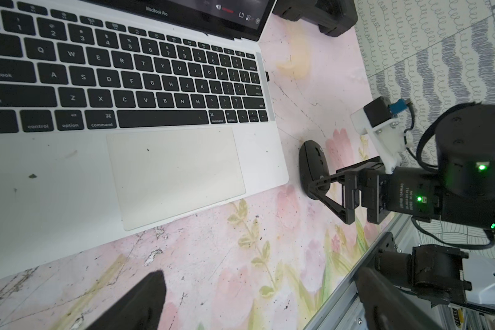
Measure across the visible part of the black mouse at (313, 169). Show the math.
Physical span: about 5.0 cm
Opposite edges: (299, 170), (328, 168)
Span in the image = sqrt((328 - 299)^2 + (170 - 168)^2) = 29 px
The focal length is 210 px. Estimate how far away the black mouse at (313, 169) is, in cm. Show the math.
Distance from the camera = focal length * physical span / span in the image = 210 * 5.0 / 29 = 36.2 cm
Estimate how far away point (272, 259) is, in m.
0.295
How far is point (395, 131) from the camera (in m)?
0.271
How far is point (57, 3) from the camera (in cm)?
18.1
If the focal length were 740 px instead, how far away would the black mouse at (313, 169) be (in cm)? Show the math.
Distance from the camera = focal length * physical span / span in the image = 740 * 5.0 / 29 = 127.6 cm
